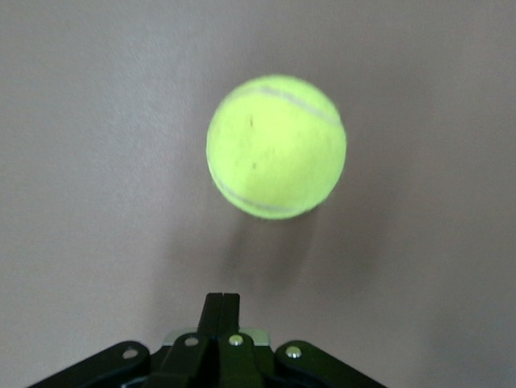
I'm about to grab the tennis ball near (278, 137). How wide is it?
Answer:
The real width of the tennis ball near (278, 137) is roughly 6.0cm.
